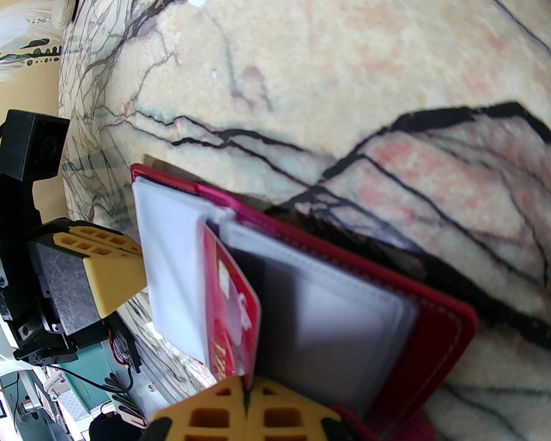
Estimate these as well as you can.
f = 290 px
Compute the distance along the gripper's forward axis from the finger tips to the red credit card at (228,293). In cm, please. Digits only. 1.2
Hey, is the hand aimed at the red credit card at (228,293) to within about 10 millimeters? No
